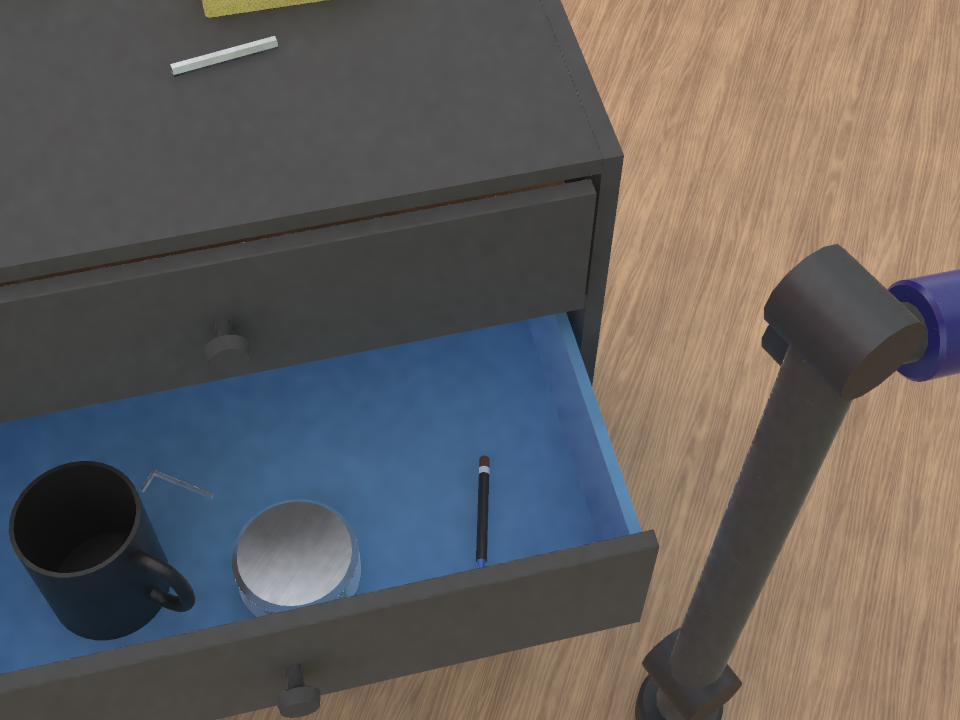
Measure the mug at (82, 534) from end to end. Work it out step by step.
Real span ≈ 12.4 cm
Edges: (47, 471), (137, 630)
Span in pixels = √((137 - 47)² + (630 - 471)²) = 183 px
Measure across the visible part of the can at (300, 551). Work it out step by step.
Real span ≈ 8.4 cm
Edges: (232, 567), (356, 539)
Span in pixels = √((356 - 232)² + (567 - 539)²) = 127 px
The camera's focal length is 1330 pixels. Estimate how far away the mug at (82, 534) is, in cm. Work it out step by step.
Depth = focal length · real span / span in pixels = 1330 · 12.4 / 183 = 90.1 cm
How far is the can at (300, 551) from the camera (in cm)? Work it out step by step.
Depth = focal length · real span / span in pixels = 1330 · 8.4 / 127 = 88.0 cm
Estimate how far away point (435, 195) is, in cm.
77.4
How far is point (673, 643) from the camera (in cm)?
105.7
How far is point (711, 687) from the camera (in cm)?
103.7
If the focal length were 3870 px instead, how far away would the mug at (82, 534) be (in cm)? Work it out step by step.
Depth = focal length · real span / span in pixels = 3870 · 12.4 / 183 = 262.2 cm
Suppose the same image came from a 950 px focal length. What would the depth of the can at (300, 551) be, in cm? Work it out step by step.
Depth = focal length · real span / span in pixels = 950 · 8.4 / 127 = 62.8 cm
